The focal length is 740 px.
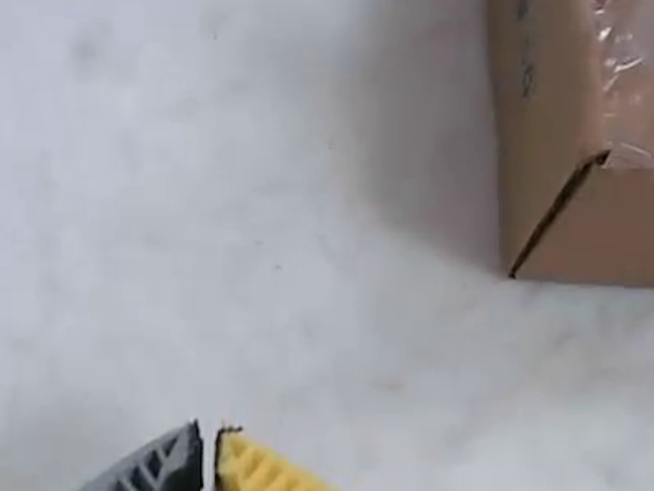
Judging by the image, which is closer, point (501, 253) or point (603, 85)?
point (603, 85)

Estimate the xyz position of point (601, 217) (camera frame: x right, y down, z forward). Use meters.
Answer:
(0.053, -0.005, 0.153)

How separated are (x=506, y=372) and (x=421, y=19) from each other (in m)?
0.10

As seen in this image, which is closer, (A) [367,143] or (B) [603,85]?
(B) [603,85]

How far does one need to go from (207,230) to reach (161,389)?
0.135 feet

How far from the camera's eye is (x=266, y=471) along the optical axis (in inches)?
4.65

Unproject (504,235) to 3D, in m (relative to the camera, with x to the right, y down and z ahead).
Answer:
(0.042, -0.002, 0.183)

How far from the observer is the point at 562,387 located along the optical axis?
0.17 meters

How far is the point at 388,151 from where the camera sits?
195 millimetres

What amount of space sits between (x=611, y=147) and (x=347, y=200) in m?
0.07

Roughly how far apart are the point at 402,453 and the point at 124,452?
61mm

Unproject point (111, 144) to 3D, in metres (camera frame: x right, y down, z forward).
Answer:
(-0.056, -0.026, 0.192)

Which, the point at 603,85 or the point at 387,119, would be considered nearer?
the point at 603,85

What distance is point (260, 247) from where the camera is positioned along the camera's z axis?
18.1 centimetres

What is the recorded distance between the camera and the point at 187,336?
0.557ft

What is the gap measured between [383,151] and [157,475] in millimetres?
109

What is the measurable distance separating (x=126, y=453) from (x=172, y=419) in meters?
0.01

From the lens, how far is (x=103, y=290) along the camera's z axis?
0.569 ft

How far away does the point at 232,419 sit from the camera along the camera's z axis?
162 mm

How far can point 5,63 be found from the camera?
0.20 meters

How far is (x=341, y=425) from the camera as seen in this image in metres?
0.16
